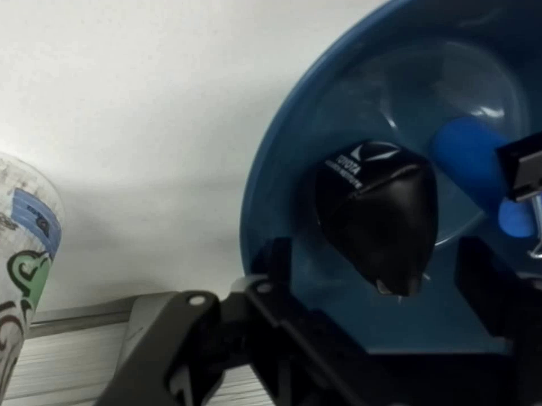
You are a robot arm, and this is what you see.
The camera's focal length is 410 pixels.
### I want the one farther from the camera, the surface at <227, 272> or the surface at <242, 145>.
The surface at <227, 272>

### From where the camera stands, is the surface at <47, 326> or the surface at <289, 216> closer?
The surface at <289, 216>

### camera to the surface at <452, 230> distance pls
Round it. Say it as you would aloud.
Nine inches

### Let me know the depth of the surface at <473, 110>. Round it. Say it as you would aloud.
Seven inches

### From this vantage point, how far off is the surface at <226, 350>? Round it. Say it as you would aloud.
Five inches

